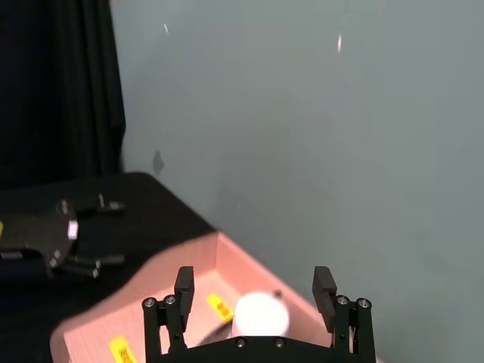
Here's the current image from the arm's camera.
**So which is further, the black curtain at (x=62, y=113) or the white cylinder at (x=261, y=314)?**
The black curtain.

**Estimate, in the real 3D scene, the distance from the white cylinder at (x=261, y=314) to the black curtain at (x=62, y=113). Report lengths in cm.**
Roughly 92.3 cm.

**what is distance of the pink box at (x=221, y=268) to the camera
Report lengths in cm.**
Roughly 36.4 cm.

